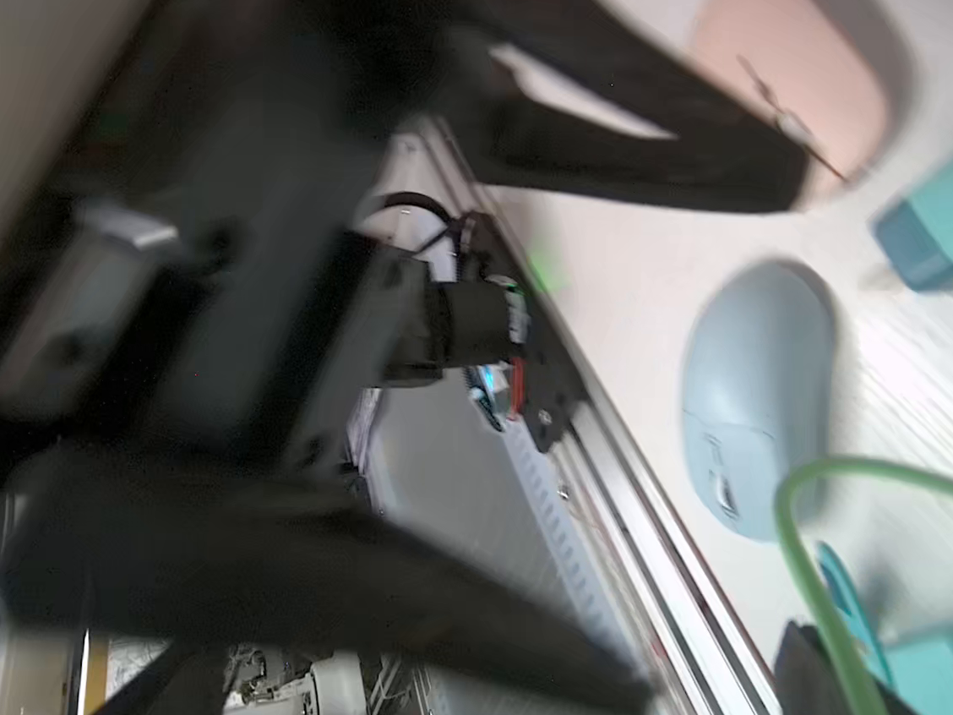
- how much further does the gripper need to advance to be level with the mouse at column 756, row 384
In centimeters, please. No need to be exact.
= 13
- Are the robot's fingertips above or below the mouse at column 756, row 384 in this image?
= below
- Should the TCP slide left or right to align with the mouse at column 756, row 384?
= right
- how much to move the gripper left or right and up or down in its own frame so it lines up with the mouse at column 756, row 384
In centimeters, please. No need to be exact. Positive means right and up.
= [10, -3]
